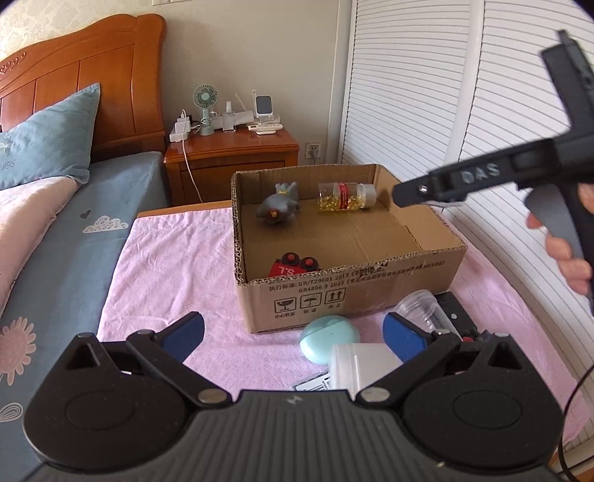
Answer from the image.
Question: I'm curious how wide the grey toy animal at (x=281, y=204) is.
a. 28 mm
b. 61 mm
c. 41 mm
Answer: c. 41 mm

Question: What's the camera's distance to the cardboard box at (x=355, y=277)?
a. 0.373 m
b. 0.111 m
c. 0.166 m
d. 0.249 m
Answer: d. 0.249 m

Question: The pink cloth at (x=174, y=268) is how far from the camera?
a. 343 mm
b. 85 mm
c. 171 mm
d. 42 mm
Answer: a. 343 mm

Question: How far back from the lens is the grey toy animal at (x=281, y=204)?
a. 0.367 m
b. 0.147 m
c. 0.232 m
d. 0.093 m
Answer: a. 0.367 m

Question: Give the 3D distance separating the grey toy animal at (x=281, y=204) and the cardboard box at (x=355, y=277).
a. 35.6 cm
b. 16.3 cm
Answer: b. 16.3 cm

